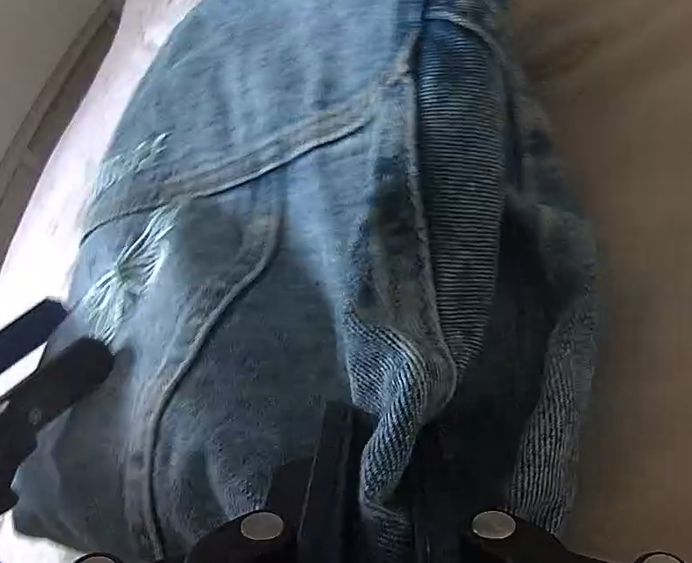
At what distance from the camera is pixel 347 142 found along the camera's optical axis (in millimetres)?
139

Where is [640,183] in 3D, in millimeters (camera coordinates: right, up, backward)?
(74, 25, -122)

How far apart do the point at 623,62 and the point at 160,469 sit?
17.5cm

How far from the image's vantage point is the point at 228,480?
118mm

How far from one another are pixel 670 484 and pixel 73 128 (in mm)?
1130

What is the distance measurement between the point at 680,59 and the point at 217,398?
157mm

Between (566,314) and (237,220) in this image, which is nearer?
(566,314)

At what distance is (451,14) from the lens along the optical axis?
126 mm

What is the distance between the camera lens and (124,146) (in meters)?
0.242

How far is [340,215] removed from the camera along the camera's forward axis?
132 millimetres

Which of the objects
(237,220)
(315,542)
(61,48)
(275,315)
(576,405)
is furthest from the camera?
(61,48)

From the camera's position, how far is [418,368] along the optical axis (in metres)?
0.095

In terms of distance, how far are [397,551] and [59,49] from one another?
2046 millimetres

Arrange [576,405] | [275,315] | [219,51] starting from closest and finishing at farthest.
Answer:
[576,405], [275,315], [219,51]

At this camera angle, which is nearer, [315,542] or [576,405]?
[315,542]

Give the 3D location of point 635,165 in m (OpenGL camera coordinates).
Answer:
(0.075, 0.030, -0.124)

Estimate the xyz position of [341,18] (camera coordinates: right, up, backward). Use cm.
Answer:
(-0.2, 8.6, -16.3)

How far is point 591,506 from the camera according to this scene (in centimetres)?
10.0

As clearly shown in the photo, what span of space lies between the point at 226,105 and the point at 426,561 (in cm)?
17.2

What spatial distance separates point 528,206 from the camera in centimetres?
12.0

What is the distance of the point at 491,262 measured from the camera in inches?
4.19

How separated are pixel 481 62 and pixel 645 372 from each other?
0.270ft

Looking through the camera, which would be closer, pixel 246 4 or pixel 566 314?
pixel 566 314
